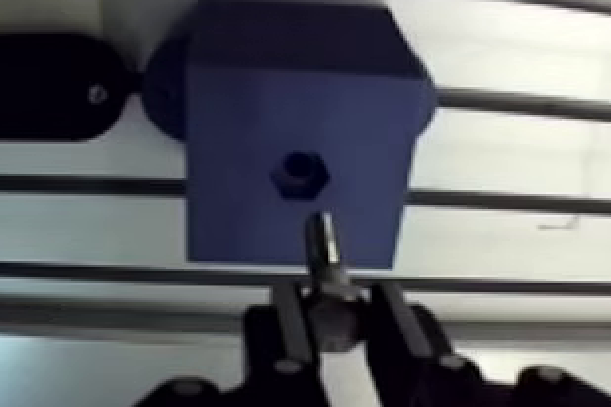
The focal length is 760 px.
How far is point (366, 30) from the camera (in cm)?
25.8
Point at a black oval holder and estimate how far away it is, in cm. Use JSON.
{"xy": [4, 83], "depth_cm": 29.4}
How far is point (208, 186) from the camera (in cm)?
25.1
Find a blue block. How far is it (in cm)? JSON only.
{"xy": [301, 127], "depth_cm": 23.7}
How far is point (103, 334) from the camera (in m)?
0.377
